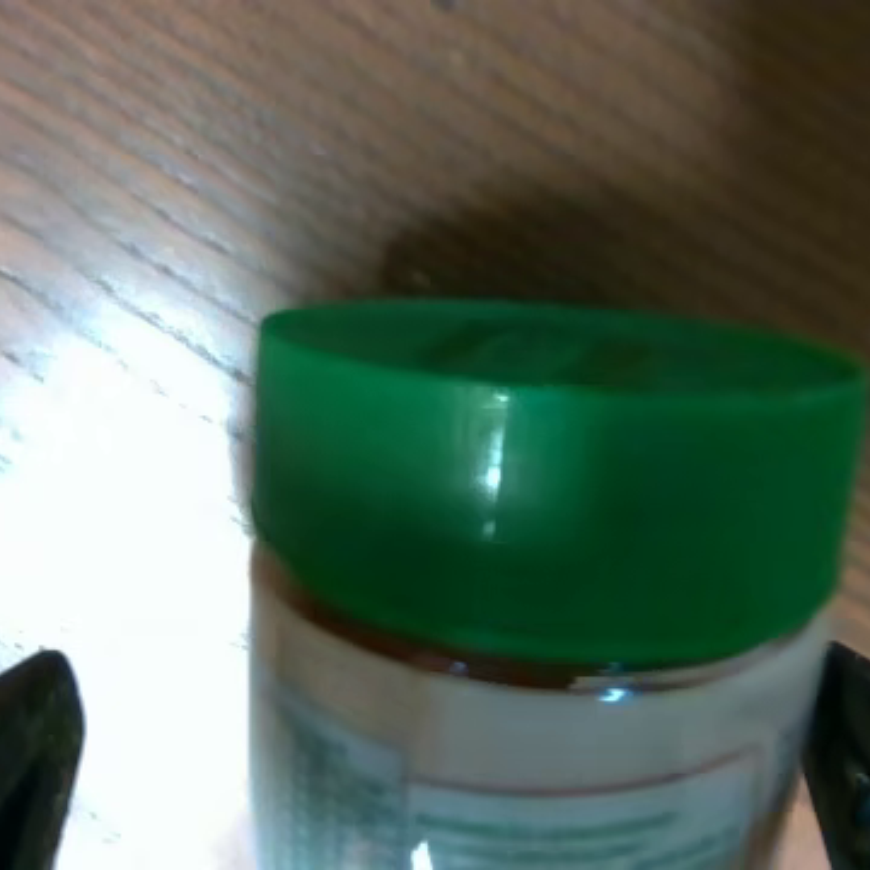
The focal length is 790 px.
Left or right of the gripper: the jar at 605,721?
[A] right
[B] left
A
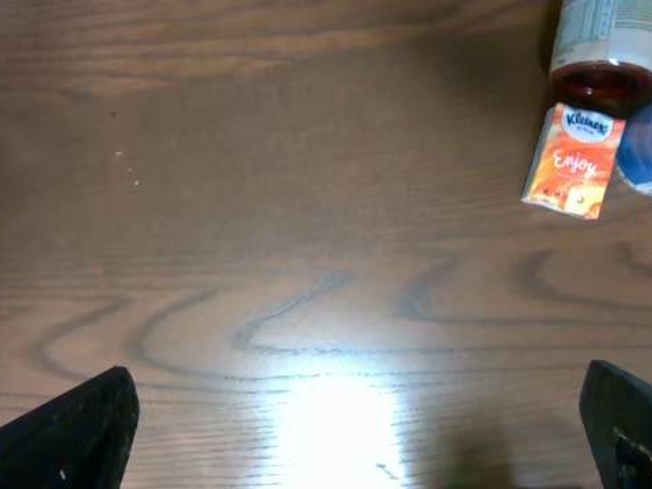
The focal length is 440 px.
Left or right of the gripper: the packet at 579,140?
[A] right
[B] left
A
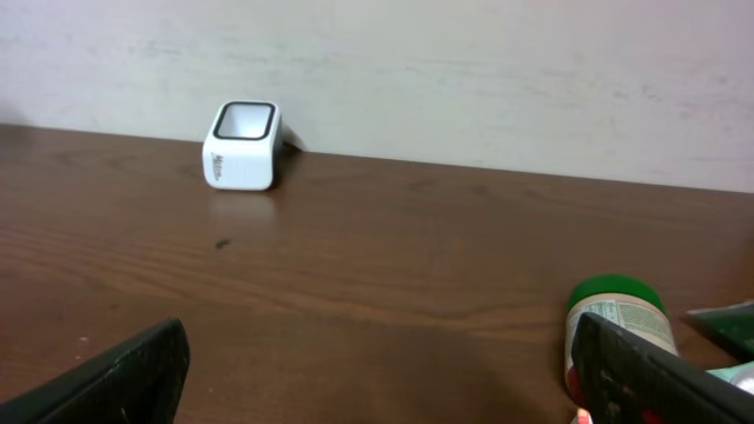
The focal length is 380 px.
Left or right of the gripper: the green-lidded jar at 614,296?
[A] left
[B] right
B
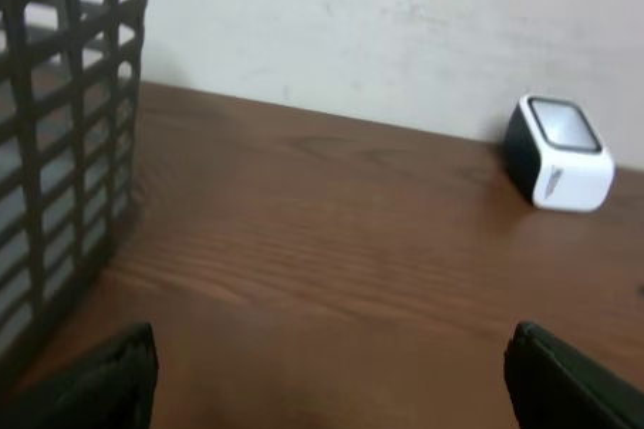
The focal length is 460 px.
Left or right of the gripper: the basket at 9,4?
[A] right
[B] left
B
